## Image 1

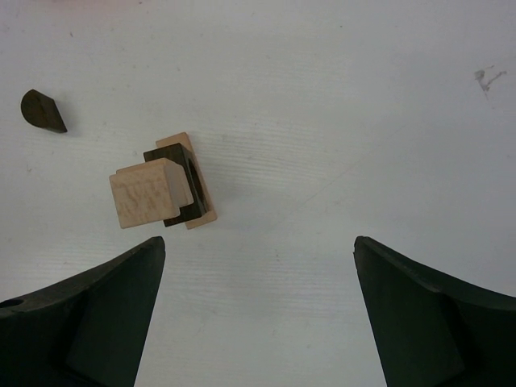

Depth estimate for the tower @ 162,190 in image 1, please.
16.6 cm

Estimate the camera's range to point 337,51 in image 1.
32.0 cm

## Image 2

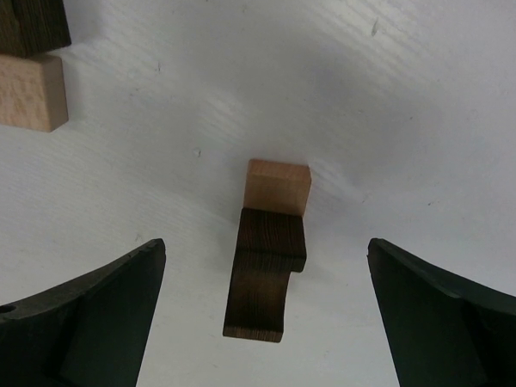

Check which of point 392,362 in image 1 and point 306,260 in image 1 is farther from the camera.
point 306,260 in image 1

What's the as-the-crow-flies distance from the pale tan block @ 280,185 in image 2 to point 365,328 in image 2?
13.4 cm

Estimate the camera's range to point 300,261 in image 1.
32.3 cm

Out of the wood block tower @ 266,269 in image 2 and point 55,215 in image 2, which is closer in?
the wood block tower @ 266,269 in image 2

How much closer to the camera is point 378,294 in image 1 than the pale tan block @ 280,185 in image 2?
3.4 cm

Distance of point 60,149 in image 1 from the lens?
30.2 cm

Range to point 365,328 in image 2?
22.5 cm

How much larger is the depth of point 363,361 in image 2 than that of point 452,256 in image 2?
5.5 cm

